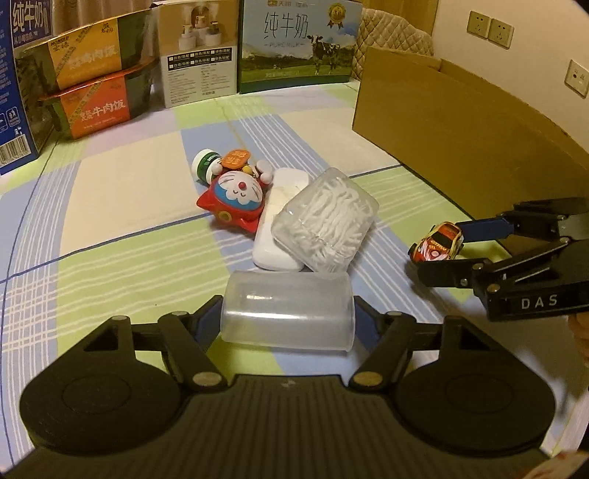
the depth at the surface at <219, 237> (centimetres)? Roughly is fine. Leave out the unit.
21
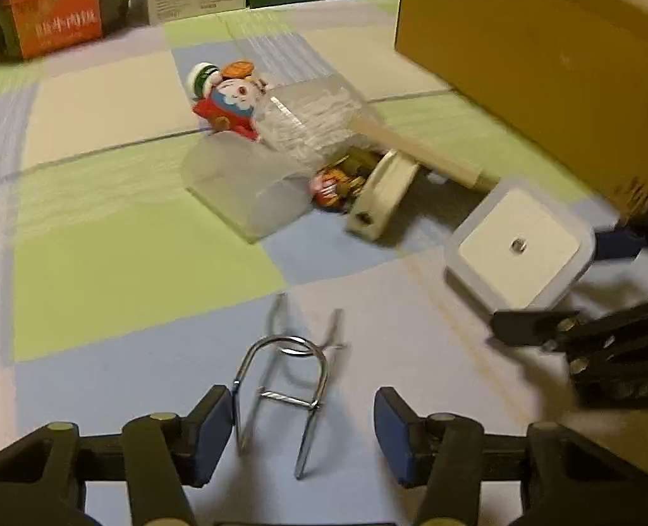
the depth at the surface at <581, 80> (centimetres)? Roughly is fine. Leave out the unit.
29
